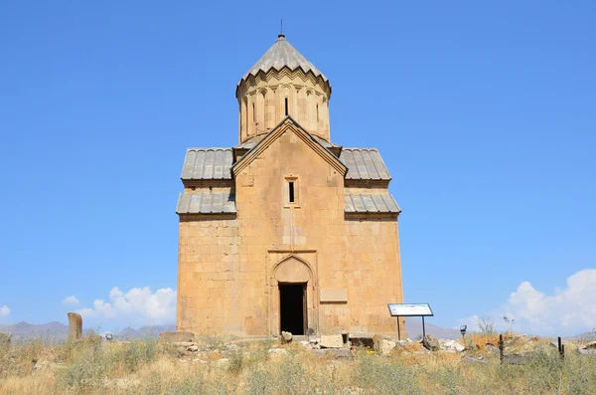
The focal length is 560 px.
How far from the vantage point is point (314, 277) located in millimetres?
13570

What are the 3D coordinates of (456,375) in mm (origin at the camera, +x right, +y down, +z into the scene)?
(2096, 2352, 7473)

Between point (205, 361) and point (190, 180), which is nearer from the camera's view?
point (205, 361)

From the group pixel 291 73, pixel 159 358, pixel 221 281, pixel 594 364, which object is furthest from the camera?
pixel 291 73

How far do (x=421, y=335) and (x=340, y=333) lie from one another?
193cm

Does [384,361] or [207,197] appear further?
[207,197]

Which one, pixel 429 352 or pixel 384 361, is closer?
pixel 384 361

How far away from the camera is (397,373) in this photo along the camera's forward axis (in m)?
7.01

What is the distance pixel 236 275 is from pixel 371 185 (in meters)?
4.55

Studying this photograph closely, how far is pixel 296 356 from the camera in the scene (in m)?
9.46

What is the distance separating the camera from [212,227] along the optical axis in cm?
1380

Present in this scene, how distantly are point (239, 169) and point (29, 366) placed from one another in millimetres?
6823

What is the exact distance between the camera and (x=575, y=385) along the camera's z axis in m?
6.68

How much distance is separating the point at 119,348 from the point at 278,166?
6.19m

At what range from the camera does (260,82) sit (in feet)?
55.2

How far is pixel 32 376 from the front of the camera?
7.92 m

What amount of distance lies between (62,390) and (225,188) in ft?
27.4

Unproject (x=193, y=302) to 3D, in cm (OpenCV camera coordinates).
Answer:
(-245, 246, 1320)

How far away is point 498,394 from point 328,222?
7751 millimetres

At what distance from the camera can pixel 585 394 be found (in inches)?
254

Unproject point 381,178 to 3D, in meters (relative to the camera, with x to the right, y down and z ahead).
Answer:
(2.30, -0.52, 15.50)

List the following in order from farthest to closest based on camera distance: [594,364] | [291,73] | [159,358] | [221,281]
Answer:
[291,73] → [221,281] → [159,358] → [594,364]

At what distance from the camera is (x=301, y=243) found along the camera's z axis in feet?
45.0
